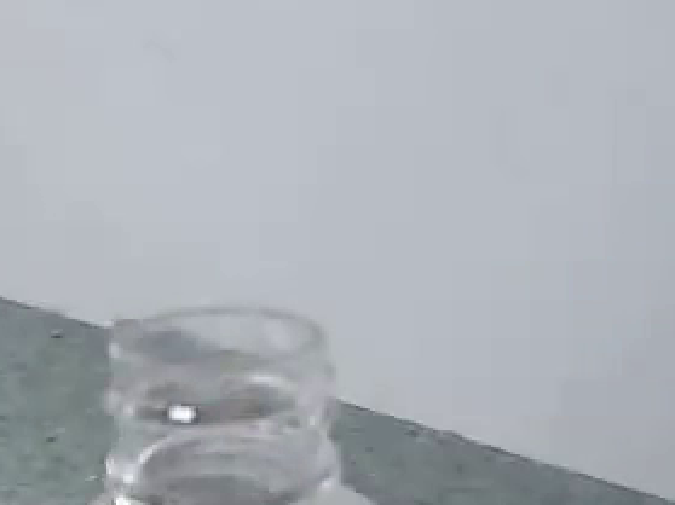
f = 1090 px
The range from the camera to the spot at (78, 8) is 65.2 cm.
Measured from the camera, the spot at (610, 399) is 55.2 cm away.
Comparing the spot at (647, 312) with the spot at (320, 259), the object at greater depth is the spot at (320, 259).
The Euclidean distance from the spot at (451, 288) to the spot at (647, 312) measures 10.1 cm.
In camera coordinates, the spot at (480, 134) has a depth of 54.6 cm.
